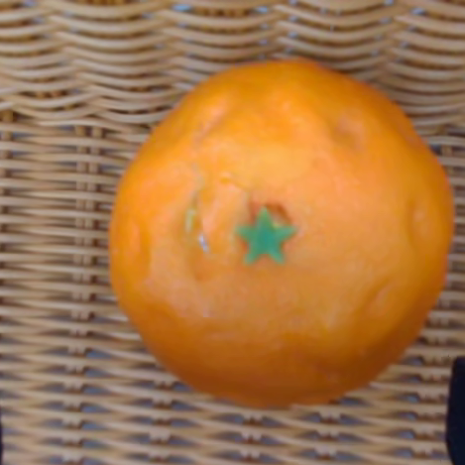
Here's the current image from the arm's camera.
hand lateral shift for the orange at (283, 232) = 10 millimeters right.
